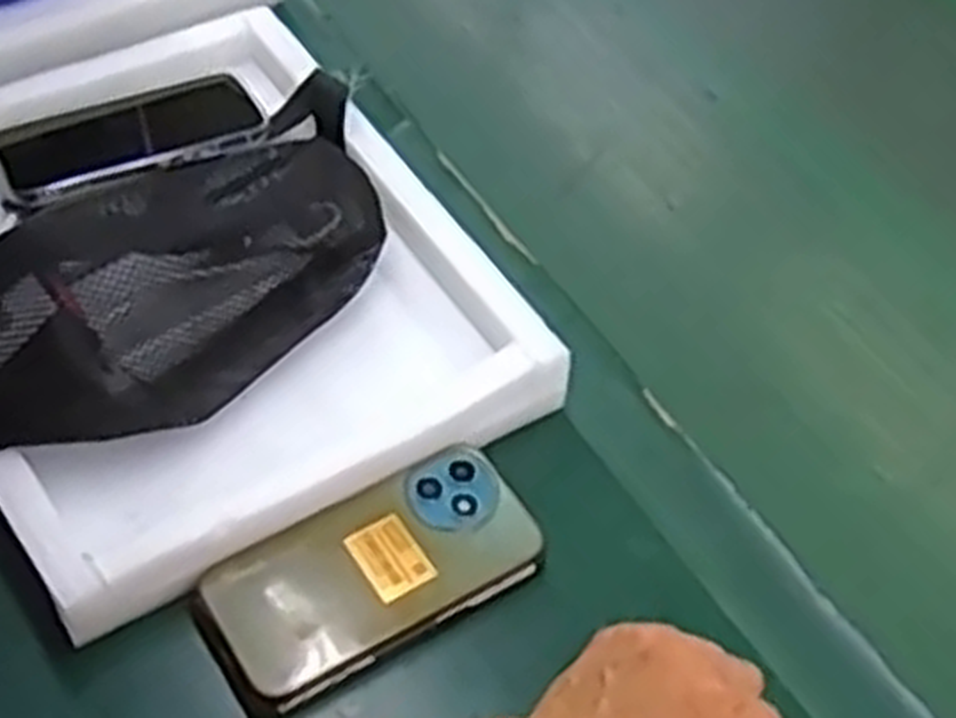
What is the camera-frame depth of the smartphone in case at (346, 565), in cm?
58.8
